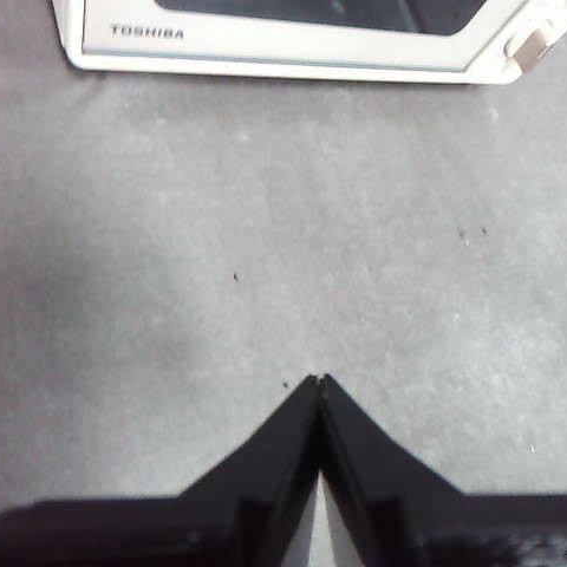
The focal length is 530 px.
Pointing the TCP at the oven seen at <285, 41> means moving it in the image up.
Measured against the claw, the oven seen at <285, 41> lies left.
